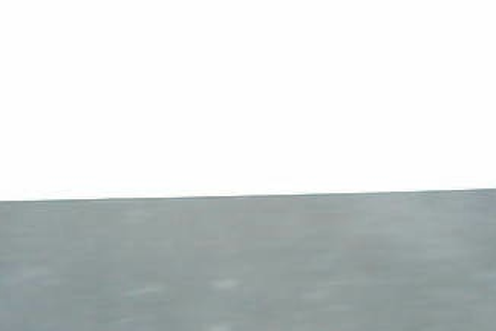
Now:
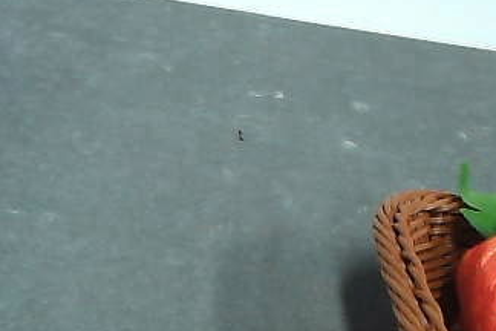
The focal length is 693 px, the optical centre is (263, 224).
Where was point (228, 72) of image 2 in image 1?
[108, 273]
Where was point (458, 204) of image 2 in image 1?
out of view
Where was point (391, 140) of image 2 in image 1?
[253, 315]
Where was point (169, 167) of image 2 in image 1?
out of view
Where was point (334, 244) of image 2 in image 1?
out of view
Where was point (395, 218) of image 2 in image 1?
out of view
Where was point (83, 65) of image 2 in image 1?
out of view
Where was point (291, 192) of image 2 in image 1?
out of view
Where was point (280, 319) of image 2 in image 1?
out of view
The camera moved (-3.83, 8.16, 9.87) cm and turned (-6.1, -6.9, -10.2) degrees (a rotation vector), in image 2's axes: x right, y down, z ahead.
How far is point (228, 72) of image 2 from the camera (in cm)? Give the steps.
In image 1: (108, 273)
Lens distortion: small
Without the rotation = (108, 273) rotated by (6.1, 6.9, 10.2) degrees = (194, 179)
Shift in y = 179 - 72 = 107 px
Pixels from centre = 179 - 224 = -45 px
Depth = (focal length × move down - pixels from centre × move ahead) / shift = (693 × 8.16 - (-45) × 9.87) / 107 = (5654.88 - (-444.15)) / 107 = 6099.03 / 107 = 57.0 cm
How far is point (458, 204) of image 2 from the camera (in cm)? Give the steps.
In image 1: out of view, so can't triangulate
Depth by eye ≈ 30.6 cm
